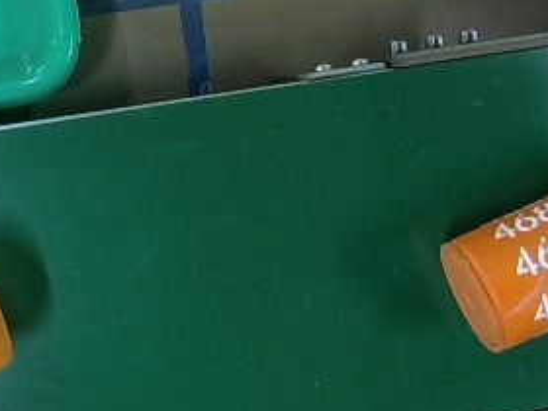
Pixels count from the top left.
Compute the depth of pixel (x=402, y=368) in camera coordinates. Answer in mm. A rough figure will do.
=> 384
What's nearer the camera in this picture, pixel (x=212, y=47) or pixel (x=392, y=87)?
=> pixel (x=392, y=87)
I want to know how far pixel (x=284, y=2) is from the camera. Answer in mm. A rough figure will do.
=> 425
Tell me the distance from the viewpoint to pixel (x=460, y=94). Answer in mm. A rough figure will do.
=> 372
How far is pixel (x=208, y=61) from me, looking through this camera (mm)? A rough figure will do.
=> 423
Report the depth value at pixel (x=449, y=267). Answer in mm. A rough figure will do.
=> 370
For the log: distance between pixel (x=284, y=2) and pixel (x=402, y=368) (mm)? A rough figure will do.
=> 173
